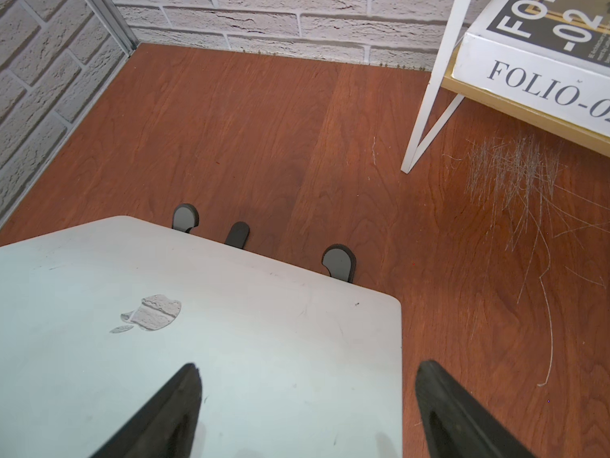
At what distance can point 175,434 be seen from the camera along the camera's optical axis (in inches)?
3.23

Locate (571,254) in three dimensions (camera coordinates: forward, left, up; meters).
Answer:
(0.337, -0.341, -0.030)

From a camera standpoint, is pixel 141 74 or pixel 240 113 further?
pixel 141 74

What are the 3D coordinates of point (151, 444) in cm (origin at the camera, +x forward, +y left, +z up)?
(6.9, 3.8, -5.0)

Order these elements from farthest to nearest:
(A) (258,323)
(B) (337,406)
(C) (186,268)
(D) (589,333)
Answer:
(D) (589,333)
(C) (186,268)
(A) (258,323)
(B) (337,406)

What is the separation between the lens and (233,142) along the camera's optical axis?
1.676 ft

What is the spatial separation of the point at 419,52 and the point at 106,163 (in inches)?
24.88

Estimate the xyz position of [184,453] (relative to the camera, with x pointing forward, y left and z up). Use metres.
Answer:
(0.085, 0.037, -0.064)

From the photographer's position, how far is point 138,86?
2.057 ft

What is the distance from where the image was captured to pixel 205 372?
146mm

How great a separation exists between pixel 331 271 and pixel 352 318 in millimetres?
73

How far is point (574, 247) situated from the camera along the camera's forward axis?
13.38 inches

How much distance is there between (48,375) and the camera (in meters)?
0.136

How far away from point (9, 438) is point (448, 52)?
1.208ft

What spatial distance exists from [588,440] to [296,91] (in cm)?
60.8

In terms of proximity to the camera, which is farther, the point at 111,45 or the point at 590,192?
the point at 111,45

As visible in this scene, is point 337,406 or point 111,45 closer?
point 337,406

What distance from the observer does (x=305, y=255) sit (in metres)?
0.397

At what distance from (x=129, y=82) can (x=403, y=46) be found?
23.99 inches

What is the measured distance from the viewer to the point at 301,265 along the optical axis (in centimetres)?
39.2

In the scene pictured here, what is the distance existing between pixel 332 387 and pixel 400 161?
36.7 cm

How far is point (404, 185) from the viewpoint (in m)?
0.414

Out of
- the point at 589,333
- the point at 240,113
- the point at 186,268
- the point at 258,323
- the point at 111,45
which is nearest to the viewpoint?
the point at 258,323
